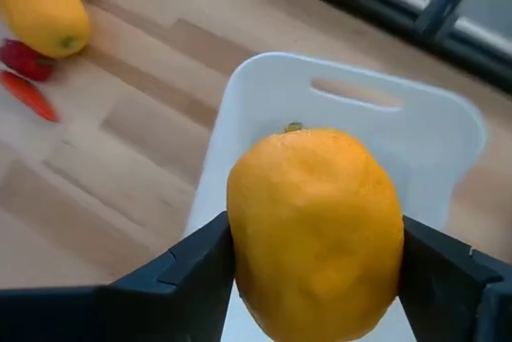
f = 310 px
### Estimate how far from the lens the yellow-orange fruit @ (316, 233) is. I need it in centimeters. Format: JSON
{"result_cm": 7.8}

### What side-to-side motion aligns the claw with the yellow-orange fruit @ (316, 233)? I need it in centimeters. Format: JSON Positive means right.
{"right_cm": -0.3}

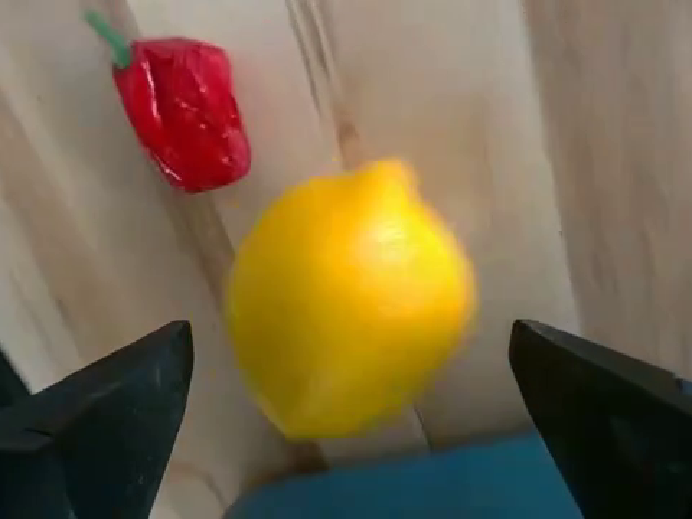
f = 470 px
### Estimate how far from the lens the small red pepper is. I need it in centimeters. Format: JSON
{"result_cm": 10.4}

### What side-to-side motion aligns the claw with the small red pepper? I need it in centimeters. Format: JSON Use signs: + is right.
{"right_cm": -4.1}

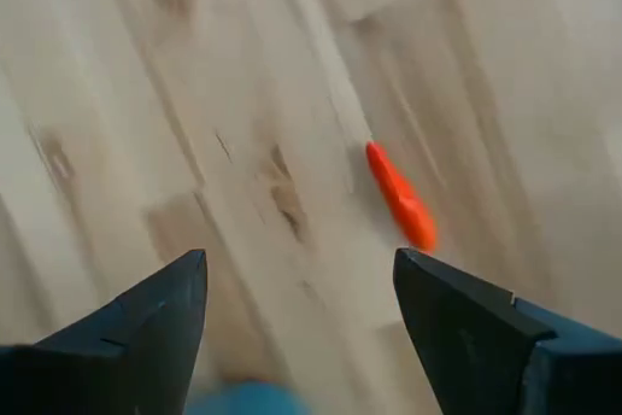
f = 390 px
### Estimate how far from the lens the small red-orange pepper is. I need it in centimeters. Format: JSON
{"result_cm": 18.2}

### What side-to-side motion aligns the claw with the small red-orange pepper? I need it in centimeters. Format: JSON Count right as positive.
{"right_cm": 4.9}

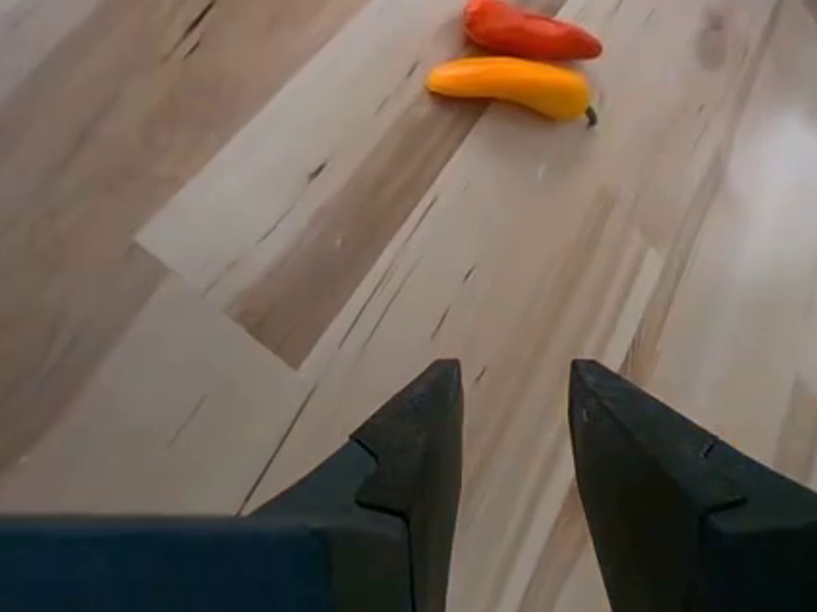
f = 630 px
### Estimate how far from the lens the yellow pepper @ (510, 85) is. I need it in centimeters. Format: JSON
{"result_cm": 18.1}

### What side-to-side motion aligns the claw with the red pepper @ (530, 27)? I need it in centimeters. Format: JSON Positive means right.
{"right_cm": 0.9}

